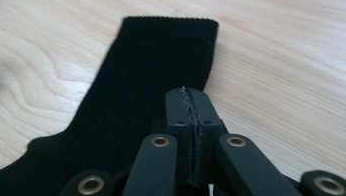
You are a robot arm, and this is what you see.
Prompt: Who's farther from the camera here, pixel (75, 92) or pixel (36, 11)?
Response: Pixel (36, 11).

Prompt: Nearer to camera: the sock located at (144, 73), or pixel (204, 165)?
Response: Pixel (204, 165).

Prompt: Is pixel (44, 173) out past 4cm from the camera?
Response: Yes.

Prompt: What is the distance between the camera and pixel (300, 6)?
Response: 17.4cm.

